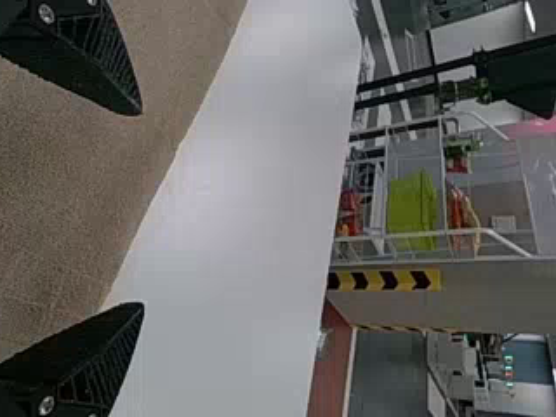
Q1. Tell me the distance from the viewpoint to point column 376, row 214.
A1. I'd estimate 222.4 cm.

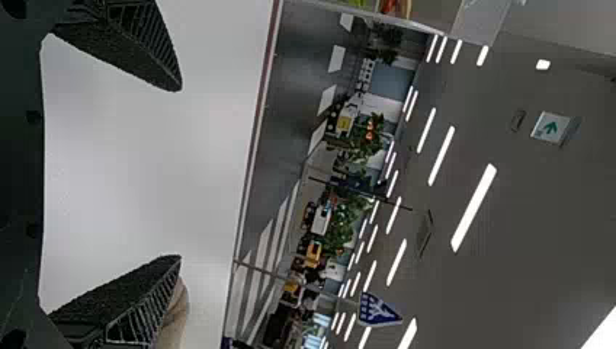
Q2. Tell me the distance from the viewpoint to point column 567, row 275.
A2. I'd estimate 231.7 cm.

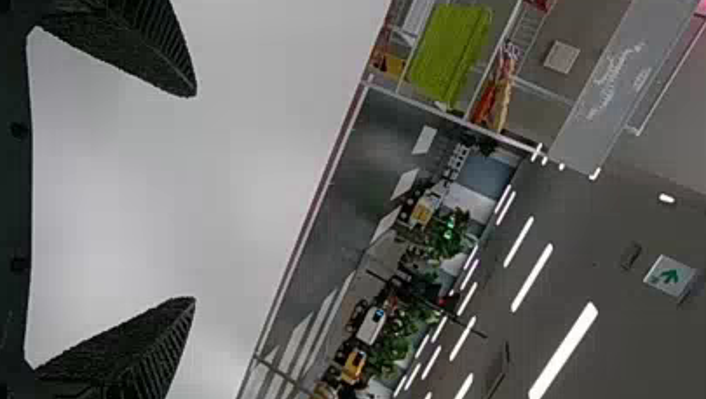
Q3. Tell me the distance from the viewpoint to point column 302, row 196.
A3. I'd estimate 60.8 cm.

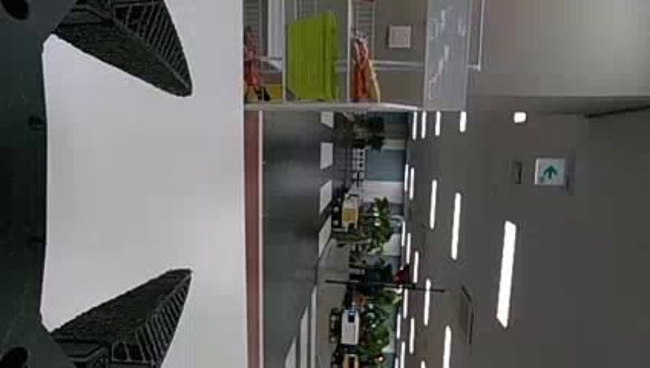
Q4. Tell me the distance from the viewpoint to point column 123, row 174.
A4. I'd estimate 30.3 cm.

